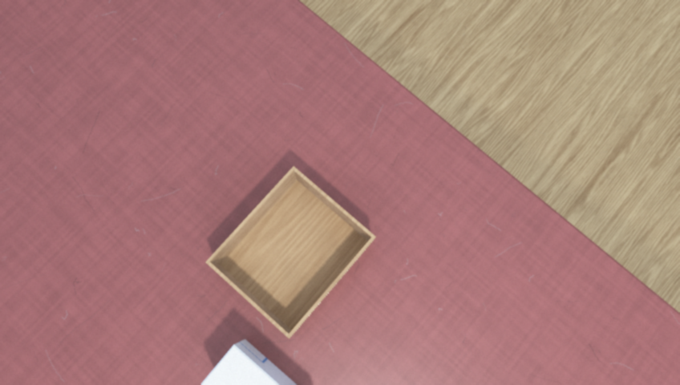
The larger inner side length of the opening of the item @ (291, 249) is 2.8 inches.
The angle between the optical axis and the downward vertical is 12 degrees.
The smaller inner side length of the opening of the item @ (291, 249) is 2.3 inches.
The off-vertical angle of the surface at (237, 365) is 90 degrees.
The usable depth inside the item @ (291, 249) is 1.0 inches.
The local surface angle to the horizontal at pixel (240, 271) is 0 degrees.
